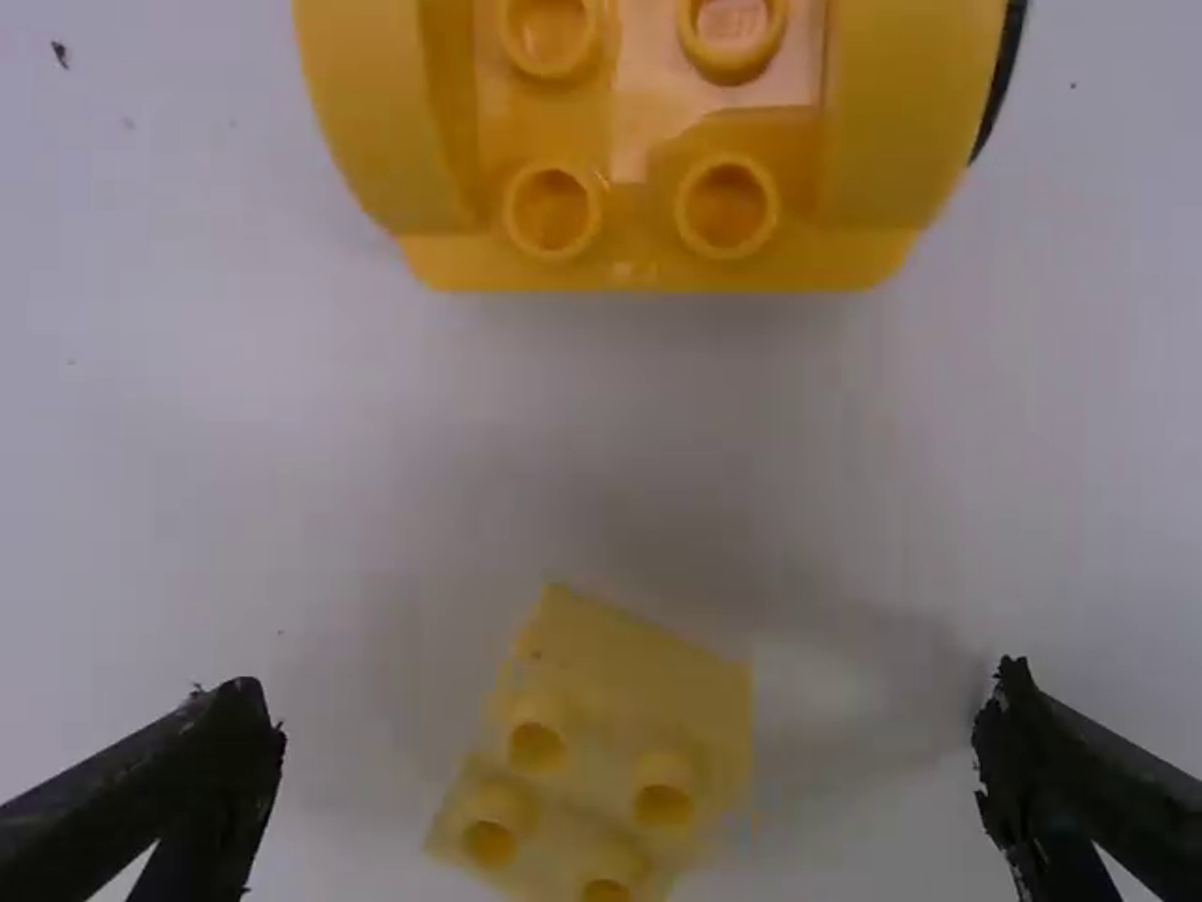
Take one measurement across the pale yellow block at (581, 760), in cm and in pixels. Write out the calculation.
Real span ≈ 3.1 cm
Edges: (485, 718), (718, 821)
Apparent span = sqrt((718 - 485)^2 + (821 - 718)^2) = 255 px
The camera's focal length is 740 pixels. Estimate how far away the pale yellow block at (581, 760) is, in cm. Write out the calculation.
Depth = focal length * real span / apparent span = 740 * 3.1 / 255 = 9.0 cm
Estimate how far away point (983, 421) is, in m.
0.090
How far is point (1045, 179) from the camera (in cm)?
8.2
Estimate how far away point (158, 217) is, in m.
0.099
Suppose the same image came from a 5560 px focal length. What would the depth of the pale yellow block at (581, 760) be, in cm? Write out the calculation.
Depth = focal length * real span / apparent span = 5560 * 3.1 / 255 = 67.6 cm
